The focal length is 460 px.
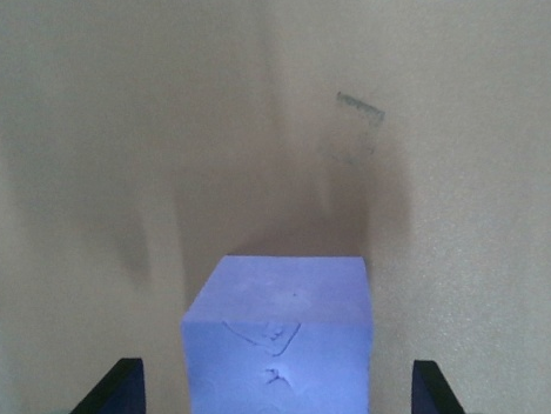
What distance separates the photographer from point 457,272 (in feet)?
0.603

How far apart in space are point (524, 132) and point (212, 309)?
5.23 inches

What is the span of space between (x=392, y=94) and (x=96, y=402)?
0.141m

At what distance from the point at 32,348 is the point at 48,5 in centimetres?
15.0

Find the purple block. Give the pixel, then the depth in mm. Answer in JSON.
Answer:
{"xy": [280, 328], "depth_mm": 135}

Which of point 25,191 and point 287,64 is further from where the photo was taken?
point 25,191

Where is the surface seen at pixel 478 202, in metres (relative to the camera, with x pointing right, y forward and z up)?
(0.081, 0.176, 0.002)

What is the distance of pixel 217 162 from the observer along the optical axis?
18.7 cm

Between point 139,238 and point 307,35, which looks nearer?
point 307,35

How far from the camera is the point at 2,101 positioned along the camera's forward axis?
193mm

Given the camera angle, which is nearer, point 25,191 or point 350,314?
point 350,314

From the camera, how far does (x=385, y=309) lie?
0.627 ft

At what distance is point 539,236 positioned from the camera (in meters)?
0.176

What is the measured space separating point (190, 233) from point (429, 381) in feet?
0.363

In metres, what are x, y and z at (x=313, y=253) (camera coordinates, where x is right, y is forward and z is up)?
(0.016, 0.190, -0.019)

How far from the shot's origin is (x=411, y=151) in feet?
0.576

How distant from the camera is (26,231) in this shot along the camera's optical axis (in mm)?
204

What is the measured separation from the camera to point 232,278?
6.69 inches
